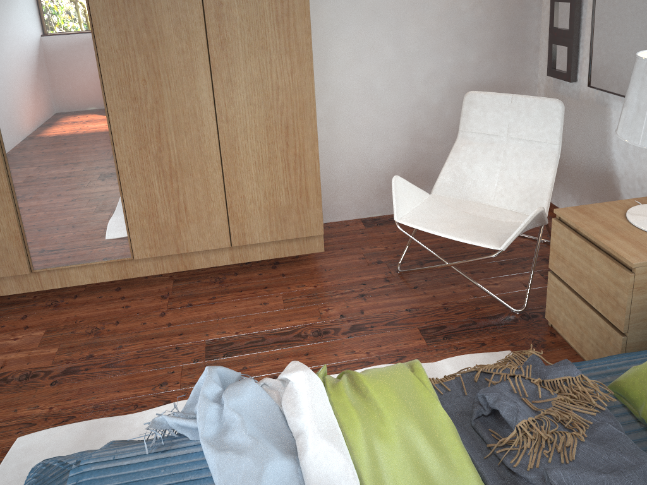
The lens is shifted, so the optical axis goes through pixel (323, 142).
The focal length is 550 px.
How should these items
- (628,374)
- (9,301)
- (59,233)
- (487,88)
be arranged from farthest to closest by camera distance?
(487,88) > (9,301) > (59,233) > (628,374)

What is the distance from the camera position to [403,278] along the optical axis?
2642 mm

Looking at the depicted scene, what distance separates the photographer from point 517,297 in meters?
2.44

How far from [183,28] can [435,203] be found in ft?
4.73

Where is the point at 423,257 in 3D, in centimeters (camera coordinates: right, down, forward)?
(51, 59, 282)

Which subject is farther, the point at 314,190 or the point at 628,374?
the point at 314,190

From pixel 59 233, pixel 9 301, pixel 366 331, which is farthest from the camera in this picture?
pixel 9 301

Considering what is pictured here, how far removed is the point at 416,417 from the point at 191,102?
153 centimetres

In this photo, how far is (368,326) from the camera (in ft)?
7.57

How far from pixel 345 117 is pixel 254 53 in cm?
92

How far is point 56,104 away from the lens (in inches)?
89.2

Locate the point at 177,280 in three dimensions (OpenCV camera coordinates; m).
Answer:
(-0.73, 0.69, 2.75)

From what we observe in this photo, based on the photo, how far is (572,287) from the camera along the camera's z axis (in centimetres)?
202

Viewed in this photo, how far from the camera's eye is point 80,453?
1458 millimetres

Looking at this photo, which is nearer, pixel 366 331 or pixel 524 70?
pixel 366 331

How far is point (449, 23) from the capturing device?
307 cm

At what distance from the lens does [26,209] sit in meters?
2.36

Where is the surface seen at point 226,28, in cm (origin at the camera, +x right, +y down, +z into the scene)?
(-40, -47, 229)

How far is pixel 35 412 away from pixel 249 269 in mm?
1120

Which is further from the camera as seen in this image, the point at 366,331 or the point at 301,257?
the point at 301,257

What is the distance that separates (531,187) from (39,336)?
7.52 feet

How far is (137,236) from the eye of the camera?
247cm

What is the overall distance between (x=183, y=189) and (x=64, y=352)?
807 mm
